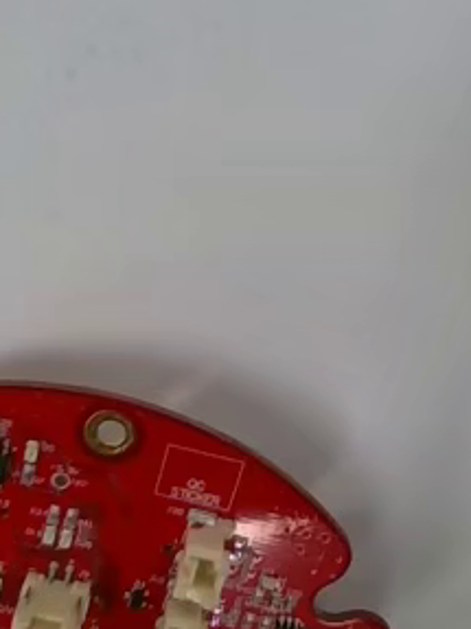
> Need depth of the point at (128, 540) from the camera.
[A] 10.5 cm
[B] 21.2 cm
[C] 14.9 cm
[A]
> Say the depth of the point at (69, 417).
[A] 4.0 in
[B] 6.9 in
[A]
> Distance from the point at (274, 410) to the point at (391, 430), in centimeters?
1.6 cm.
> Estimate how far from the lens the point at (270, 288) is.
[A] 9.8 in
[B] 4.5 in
[B]
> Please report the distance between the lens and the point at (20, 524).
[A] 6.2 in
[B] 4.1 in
[B]
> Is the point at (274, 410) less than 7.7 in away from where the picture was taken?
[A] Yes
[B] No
[A]
